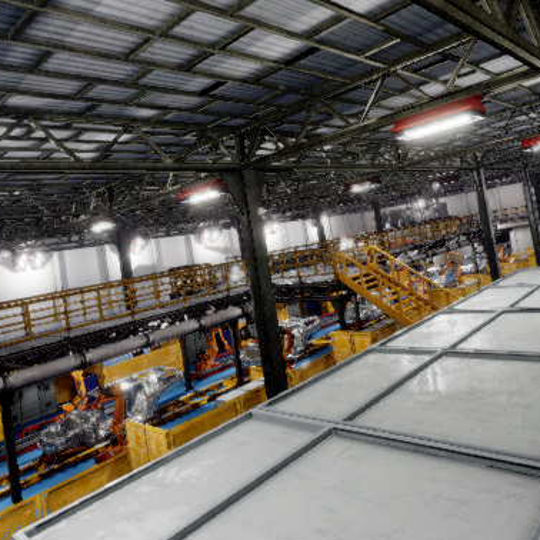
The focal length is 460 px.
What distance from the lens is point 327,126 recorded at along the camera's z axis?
1270 cm

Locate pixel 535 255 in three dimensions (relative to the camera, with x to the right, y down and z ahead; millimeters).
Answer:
(16926, -904, 27065)

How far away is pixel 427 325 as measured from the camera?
267 inches

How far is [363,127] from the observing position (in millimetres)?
8843

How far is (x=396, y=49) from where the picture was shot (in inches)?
297

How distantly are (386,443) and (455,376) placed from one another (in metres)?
1.41

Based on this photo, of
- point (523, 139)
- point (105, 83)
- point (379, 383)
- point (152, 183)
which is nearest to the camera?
point (379, 383)

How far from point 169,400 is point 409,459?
1969 cm

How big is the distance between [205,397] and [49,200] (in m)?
10.2

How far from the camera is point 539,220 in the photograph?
36197 mm

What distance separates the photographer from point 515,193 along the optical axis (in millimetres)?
47879

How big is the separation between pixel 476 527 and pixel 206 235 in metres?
44.7

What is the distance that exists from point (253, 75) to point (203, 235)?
130ft

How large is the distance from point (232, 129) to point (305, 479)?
980 centimetres

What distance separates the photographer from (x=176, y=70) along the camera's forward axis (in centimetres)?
741

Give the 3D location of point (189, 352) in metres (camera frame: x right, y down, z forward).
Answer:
(-4.38, 4.49, 28.40)

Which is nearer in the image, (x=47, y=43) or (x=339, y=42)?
(x=47, y=43)

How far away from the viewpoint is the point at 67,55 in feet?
21.8

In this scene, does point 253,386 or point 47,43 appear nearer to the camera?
point 47,43

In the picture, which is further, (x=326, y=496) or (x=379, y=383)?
(x=379, y=383)

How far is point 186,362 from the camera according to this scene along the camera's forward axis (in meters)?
22.6

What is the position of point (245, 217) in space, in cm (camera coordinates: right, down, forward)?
(-57, -138, 1178)

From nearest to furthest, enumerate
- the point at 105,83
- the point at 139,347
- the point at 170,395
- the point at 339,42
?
the point at 339,42, the point at 105,83, the point at 139,347, the point at 170,395
